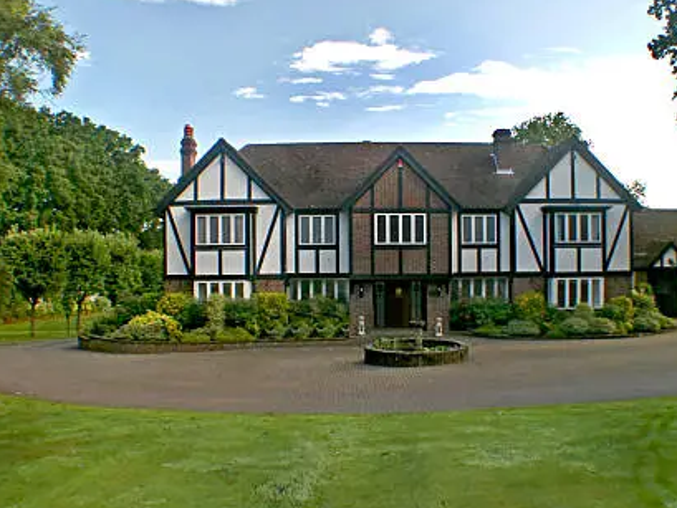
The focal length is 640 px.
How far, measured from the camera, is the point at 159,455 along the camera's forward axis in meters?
9.86

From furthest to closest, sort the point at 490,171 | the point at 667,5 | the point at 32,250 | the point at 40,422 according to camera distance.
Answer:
the point at 490,171, the point at 32,250, the point at 667,5, the point at 40,422

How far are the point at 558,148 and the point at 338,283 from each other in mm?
12380

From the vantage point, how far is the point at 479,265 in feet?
97.6

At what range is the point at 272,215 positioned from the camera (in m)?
29.3

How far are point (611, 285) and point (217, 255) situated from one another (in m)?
18.6

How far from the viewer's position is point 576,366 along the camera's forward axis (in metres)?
18.3

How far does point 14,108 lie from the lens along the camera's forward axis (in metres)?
12.8

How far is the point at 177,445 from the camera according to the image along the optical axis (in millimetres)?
10387

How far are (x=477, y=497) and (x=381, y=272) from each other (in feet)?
69.3

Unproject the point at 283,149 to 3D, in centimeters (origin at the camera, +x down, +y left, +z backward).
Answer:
(-573, 295, -3506)

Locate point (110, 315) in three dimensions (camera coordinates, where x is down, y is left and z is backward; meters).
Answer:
(2.53, 9.49, -27.62)

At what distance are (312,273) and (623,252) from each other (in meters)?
14.9

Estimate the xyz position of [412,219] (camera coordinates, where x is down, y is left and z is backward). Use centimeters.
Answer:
(-158, -339, -2863)

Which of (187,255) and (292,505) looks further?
(187,255)

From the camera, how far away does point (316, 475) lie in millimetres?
8641

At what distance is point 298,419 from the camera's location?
40.0 ft

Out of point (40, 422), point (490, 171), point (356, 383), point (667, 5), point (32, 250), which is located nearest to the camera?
point (40, 422)

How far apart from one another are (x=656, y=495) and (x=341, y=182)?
25.8 metres

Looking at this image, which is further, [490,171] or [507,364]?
[490,171]

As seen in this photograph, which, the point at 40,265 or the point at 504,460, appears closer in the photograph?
the point at 504,460

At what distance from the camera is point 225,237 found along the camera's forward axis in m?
29.2

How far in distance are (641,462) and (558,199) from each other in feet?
74.5
